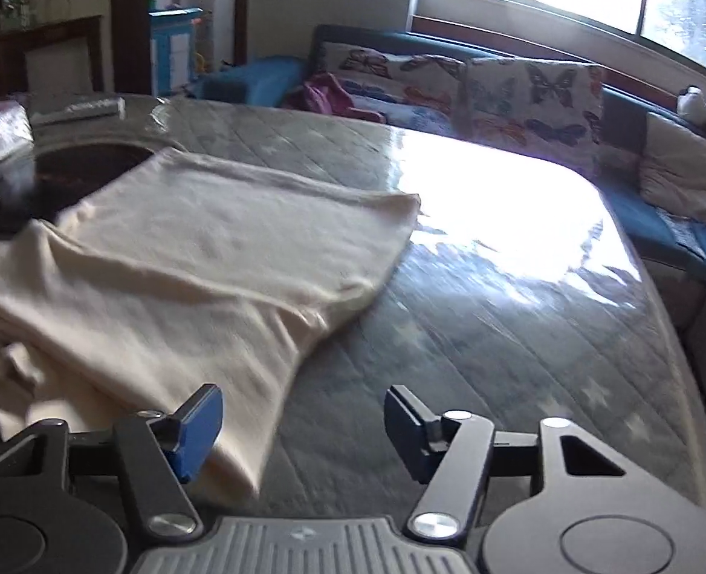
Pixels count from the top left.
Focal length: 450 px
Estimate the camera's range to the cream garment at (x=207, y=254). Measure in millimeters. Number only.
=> 309
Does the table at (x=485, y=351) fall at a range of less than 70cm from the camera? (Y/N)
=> Y
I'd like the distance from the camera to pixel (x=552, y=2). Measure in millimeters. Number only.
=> 2119
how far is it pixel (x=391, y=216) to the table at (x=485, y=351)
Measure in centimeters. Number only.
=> 16.4
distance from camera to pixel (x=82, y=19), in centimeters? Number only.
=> 186.9
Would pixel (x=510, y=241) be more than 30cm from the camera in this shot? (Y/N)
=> Y
